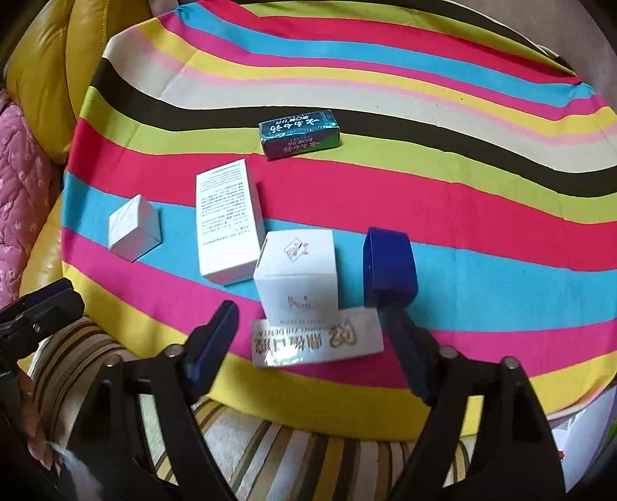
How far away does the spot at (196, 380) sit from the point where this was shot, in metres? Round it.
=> 0.06m
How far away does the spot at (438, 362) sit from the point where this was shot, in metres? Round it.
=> 0.07m
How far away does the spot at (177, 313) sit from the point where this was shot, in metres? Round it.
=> 0.16m
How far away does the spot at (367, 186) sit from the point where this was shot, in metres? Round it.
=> 0.19m
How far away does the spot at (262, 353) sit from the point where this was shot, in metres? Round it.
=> 0.13m
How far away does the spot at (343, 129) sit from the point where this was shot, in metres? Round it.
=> 0.22m
